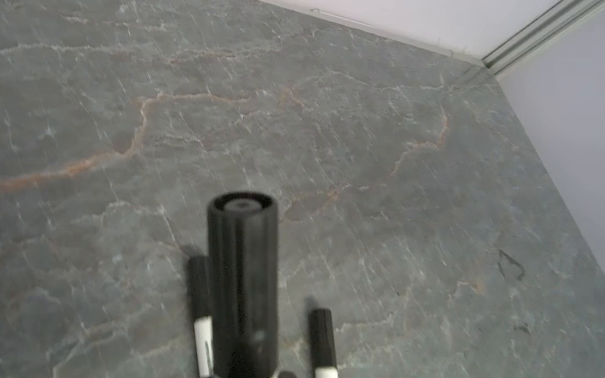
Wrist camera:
Query: Work out which of the point at (384, 5) and the point at (145, 180) is closer to the camera.
Result: The point at (145, 180) is nearer the lens.
Query: Give the range difference of the point at (81, 97) relative to the point at (74, 221). (in centimeters)
Result: 3.1 cm, approximately.
Query: Give me the range from the camera to the point at (116, 309). (in centimeters)
Result: It's roughly 18.1 cm from the lens.
Query: Which is nearer to us in this shot, the point at (217, 318) or the point at (441, 18)?
Result: That would be the point at (217, 318).
Query: Measure how far the point at (145, 180) and the point at (74, 221) are from each other. (in centimeters)
Result: ~4.9 cm
